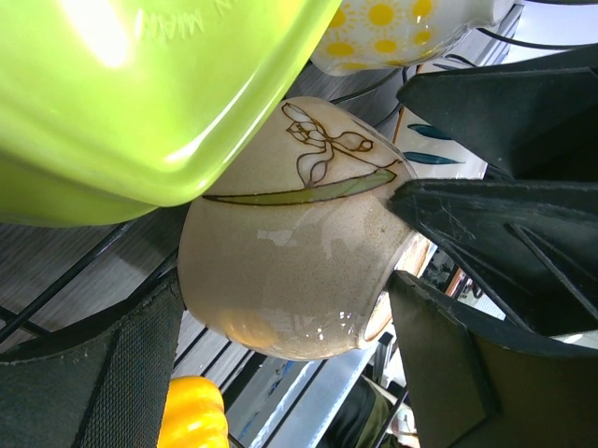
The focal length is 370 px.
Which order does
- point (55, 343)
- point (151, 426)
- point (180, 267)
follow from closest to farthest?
point (55, 343) → point (151, 426) → point (180, 267)

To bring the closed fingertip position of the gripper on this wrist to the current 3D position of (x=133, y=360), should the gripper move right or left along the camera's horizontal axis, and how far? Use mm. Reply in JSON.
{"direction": "left", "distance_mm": 40}

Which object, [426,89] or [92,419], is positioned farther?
[426,89]

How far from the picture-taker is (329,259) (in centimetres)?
11.2

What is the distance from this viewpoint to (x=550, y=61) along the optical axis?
0.439 ft

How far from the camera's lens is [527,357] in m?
0.062

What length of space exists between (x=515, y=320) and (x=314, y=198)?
0.086 metres

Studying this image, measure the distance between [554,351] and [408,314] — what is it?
0.064m

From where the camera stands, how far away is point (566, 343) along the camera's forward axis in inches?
2.59

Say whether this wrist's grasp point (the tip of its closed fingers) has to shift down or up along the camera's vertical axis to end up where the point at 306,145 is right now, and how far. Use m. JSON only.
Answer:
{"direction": "up", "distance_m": 0.045}

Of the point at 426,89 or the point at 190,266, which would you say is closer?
the point at 190,266

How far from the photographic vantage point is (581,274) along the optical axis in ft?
0.384

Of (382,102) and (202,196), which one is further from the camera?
(382,102)

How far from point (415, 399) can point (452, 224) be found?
0.189ft

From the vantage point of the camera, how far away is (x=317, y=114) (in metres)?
0.130

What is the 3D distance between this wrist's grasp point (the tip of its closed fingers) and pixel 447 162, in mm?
115

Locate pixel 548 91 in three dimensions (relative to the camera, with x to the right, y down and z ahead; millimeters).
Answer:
(92, -50, 135)

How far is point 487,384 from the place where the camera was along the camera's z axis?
2.97 inches

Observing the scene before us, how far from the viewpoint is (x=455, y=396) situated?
8.9 centimetres

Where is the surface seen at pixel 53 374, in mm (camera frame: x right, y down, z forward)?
(-43, 26, 63)

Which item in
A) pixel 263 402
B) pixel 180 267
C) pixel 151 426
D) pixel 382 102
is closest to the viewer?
pixel 151 426

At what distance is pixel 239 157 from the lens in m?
0.119

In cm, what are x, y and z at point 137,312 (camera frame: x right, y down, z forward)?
(-4.4, 2.3, 9.8)

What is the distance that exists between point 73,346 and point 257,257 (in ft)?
0.178

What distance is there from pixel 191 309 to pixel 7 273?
0.183 ft

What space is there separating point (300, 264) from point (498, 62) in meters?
0.615

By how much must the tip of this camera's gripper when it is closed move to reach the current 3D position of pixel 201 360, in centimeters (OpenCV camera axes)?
(-5.7, 6.4, 7.5)
